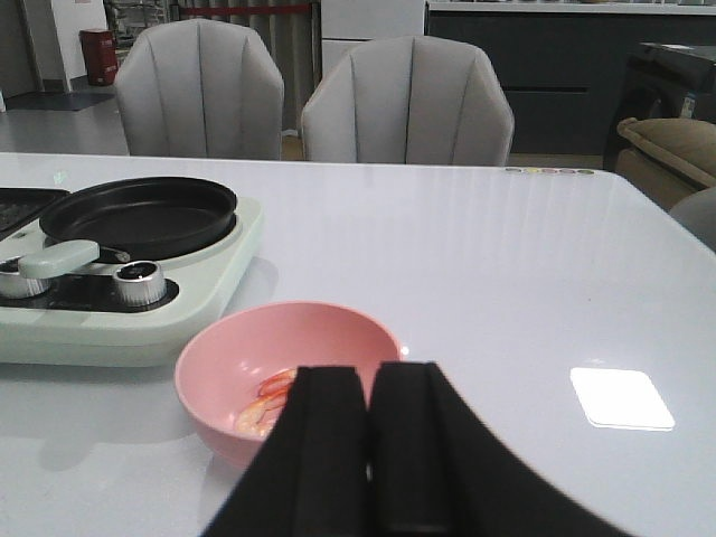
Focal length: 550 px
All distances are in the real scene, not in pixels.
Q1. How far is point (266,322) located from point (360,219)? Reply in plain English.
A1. 12.9 inches or so.

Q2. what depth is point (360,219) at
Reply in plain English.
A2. About 27.1 inches from the camera.

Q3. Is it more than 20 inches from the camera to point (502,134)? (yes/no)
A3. Yes

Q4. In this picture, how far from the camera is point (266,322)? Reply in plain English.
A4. Roughly 15.0 inches.

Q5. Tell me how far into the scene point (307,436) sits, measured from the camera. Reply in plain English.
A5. Roughly 3.4 inches.

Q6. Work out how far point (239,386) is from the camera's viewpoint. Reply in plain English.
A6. Around 14.3 inches.

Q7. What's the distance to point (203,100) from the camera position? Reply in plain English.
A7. Around 68.9 inches.

